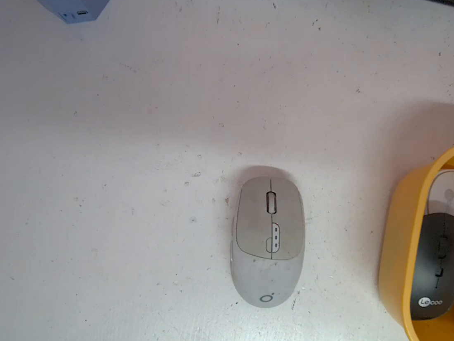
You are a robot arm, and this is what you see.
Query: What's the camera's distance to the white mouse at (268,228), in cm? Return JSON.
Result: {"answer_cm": 22.6}
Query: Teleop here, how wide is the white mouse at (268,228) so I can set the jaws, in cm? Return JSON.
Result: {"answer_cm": 6.0}
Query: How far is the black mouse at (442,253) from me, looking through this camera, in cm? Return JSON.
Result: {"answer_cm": 22.4}
